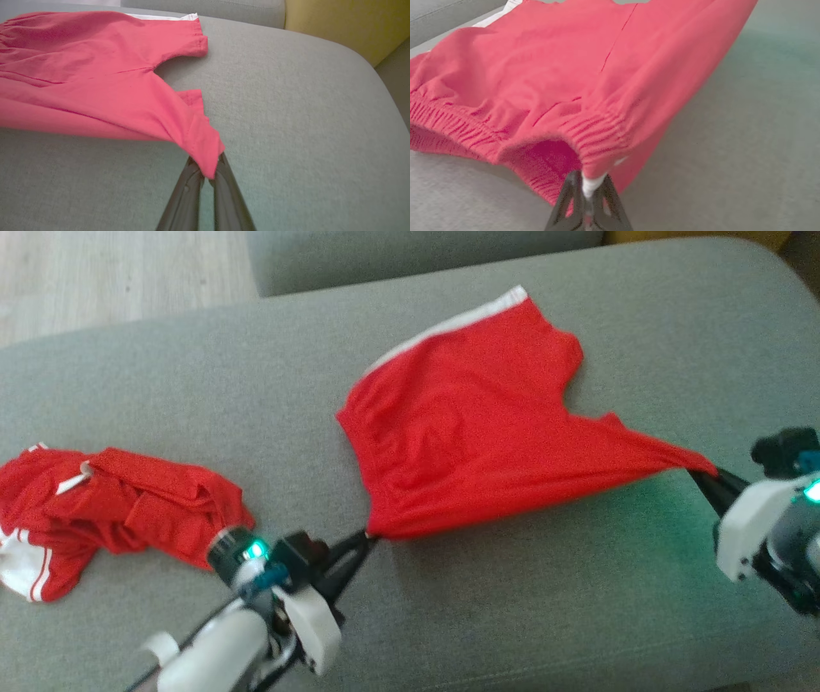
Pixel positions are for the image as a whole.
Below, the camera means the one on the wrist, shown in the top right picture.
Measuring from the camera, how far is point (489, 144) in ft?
0.549

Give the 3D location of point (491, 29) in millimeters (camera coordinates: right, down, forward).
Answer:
(-137, -96, 324)

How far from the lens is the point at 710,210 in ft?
0.597

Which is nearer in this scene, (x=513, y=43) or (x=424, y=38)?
(x=513, y=43)

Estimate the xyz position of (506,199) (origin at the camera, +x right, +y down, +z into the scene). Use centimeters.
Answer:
(-6.6, 5.1, 16.8)

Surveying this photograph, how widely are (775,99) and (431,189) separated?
0.288 meters

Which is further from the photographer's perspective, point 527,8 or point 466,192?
point 527,8

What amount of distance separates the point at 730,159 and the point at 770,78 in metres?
0.129

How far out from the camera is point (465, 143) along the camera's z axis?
16.8 centimetres

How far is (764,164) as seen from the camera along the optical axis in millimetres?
217

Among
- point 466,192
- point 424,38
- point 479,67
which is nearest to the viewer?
point 466,192

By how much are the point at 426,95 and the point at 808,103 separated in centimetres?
31.7

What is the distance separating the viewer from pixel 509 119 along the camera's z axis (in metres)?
0.185

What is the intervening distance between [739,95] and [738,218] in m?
0.127

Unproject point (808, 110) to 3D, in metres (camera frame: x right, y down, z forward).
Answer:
(0.171, -0.003, 0.272)

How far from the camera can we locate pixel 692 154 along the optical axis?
0.213 metres

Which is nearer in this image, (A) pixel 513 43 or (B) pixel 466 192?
(B) pixel 466 192

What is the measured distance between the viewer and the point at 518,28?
0.323 m

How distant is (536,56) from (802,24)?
0.345 m

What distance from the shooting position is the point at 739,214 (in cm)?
18.3

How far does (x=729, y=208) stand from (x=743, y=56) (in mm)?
193

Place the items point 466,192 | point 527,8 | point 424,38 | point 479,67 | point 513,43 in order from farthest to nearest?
point 424,38 > point 527,8 > point 513,43 > point 479,67 > point 466,192

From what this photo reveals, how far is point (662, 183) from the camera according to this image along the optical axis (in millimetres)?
191
